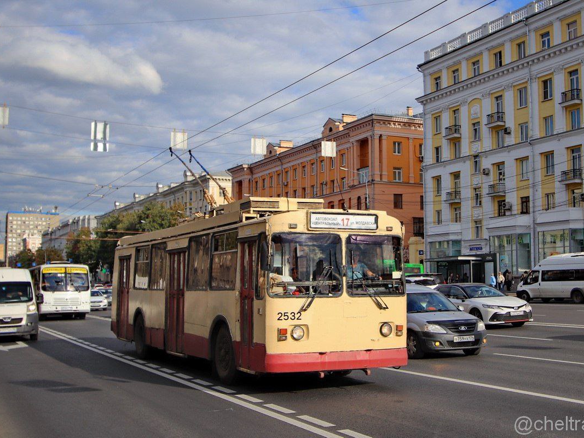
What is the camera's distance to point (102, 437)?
297 inches

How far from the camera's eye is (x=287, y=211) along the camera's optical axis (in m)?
9.91

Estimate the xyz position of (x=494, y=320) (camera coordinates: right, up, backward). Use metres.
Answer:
(5.98, -2.98, -20.50)

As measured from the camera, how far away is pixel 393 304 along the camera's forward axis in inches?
404

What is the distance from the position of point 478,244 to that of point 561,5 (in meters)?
18.4

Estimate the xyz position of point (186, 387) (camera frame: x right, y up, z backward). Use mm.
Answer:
(-1632, -2609, -10751)

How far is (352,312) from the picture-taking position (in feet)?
32.6

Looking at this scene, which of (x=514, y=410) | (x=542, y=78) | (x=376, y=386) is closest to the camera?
(x=514, y=410)

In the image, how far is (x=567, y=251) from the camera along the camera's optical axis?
4650 centimetres

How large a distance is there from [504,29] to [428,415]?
47.5m

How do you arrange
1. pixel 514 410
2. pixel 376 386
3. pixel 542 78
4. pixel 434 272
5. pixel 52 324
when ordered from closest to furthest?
pixel 514 410
pixel 376 386
pixel 52 324
pixel 542 78
pixel 434 272

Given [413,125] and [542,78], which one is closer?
[542,78]

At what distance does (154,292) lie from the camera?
14.5 metres

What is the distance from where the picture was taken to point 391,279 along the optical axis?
10352mm

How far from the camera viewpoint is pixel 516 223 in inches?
1985

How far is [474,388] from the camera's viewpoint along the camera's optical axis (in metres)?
10.1

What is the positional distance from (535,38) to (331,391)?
44.7 m

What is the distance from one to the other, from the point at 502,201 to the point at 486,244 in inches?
140

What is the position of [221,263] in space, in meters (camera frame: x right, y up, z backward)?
(-1.12, -0.72, -11.15)

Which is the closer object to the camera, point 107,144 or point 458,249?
point 107,144

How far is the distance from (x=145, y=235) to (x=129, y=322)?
7.12 ft

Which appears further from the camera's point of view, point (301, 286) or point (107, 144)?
point (107, 144)

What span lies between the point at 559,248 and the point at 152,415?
43544mm
